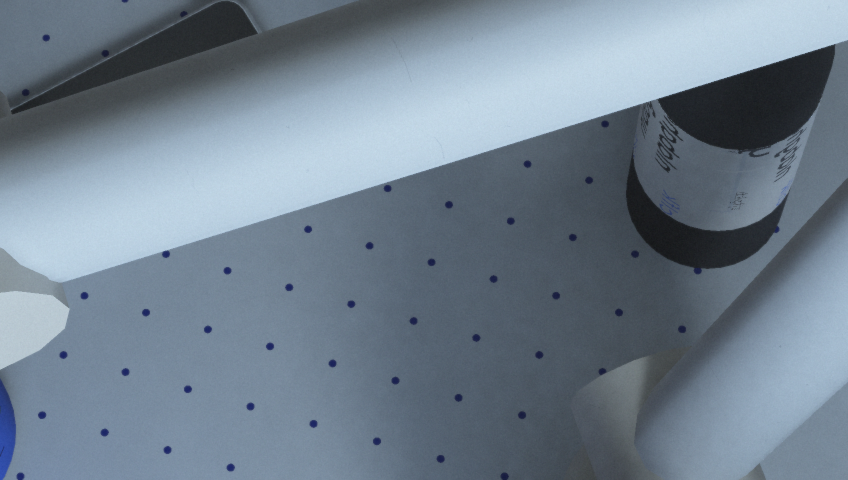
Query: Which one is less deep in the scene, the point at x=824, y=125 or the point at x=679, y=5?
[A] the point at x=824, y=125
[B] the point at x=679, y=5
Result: B
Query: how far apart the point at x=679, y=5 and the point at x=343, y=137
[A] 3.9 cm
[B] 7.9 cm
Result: B
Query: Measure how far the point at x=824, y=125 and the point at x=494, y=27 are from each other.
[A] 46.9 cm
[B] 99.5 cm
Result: A
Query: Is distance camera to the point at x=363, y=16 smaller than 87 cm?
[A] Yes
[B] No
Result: A
